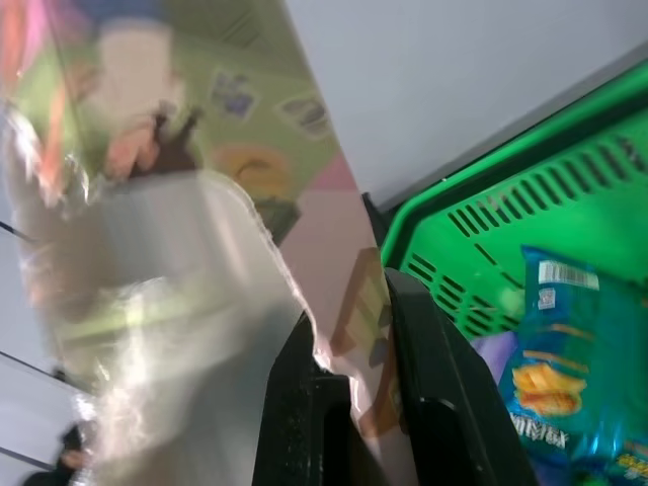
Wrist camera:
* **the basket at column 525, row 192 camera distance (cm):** 33
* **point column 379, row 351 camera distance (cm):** 7
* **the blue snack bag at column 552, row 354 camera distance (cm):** 29
